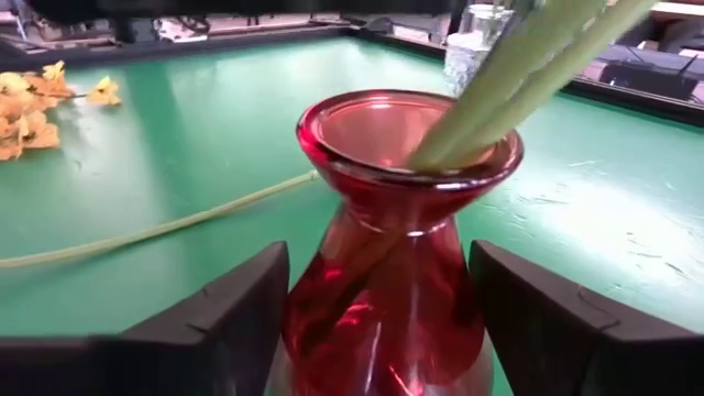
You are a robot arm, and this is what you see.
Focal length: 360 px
How far off are the gripper fingertips from the vase at x=385, y=339 (cm)? Reply in plain English.
Measured at the fingertips, my distance to the vase at x=385, y=339 is 2.7 centimeters.

